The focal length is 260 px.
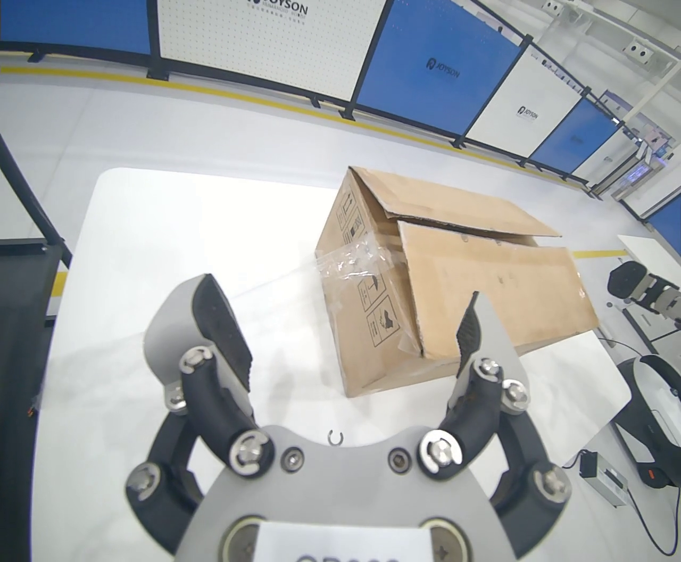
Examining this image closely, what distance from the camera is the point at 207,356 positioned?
0.081 m

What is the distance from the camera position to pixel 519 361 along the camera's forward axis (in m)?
0.087

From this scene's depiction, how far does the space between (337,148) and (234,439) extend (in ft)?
7.206

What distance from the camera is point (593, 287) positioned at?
2292 millimetres

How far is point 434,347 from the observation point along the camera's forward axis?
0.643ft

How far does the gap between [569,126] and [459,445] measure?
4.914 meters

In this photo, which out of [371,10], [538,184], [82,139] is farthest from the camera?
[538,184]

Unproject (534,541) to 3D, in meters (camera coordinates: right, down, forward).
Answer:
(0.043, 0.059, 0.051)

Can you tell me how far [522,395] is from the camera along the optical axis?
0.254ft

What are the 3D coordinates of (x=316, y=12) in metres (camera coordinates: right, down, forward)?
(-0.222, -1.917, 1.690)

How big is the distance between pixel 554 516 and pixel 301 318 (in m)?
0.321

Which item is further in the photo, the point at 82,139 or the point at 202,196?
the point at 82,139

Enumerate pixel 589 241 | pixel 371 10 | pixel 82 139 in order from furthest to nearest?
1. pixel 589 241
2. pixel 371 10
3. pixel 82 139

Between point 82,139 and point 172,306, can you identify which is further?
point 82,139

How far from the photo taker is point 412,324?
0.683 feet

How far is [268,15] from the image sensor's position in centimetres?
162.1

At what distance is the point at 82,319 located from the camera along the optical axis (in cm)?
26.0

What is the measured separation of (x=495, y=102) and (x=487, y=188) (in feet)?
3.333

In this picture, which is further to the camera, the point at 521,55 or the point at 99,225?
the point at 521,55

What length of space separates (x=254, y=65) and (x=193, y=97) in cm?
53.6

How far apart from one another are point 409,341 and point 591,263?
3570 mm

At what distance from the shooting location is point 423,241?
0.758ft

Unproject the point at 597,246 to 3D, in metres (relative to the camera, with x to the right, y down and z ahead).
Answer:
(3.166, -0.445, 3.028)
